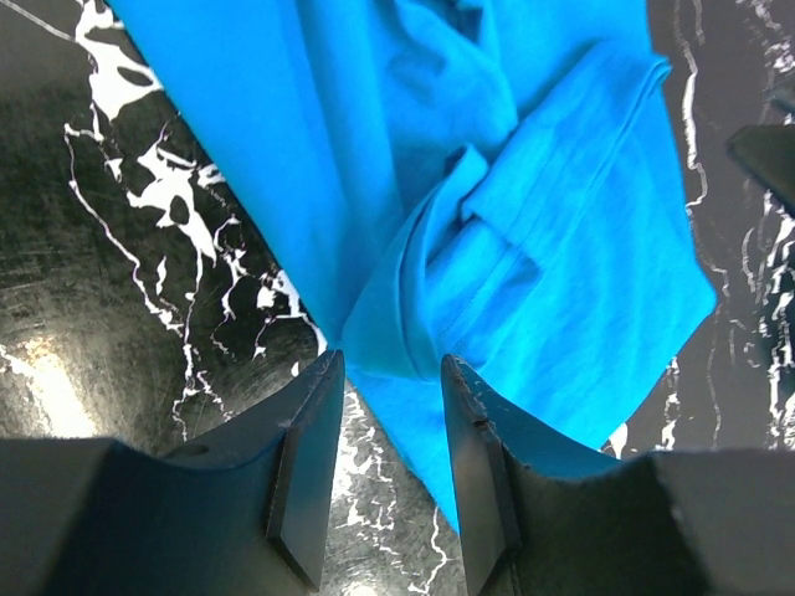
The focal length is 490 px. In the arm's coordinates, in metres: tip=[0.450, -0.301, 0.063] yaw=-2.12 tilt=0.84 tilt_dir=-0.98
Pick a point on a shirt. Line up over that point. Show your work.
Shirt: at (522, 211)
Going straight down, the gripper lands at: (370, 352)
Gap right in the picture ≈ 0.055 m
Gap up in the picture ≈ 0.049 m
Picture right, in the arm's axes = (cos(yaw), sin(yaw)) = (cos(-2.12), sin(-2.12)) = (-0.522, -0.853)
Picture up, in the arm's axes = (-sin(yaw), cos(yaw)) = (0.853, -0.522)
Move = gap right * picture right + gap up * picture up = 0.055 * (-0.522, -0.853) + 0.049 * (0.853, -0.522) = (0.013, -0.072) m
Target = tip + move = (0.450, -0.301) + (0.013, -0.072) = (0.463, -0.373) m
Distance to move = sqrt(0.013^2 + (-0.072)^2) = 0.073 m
Lined up already (within 0.02 m)? 0.073 >= 0.02, so no
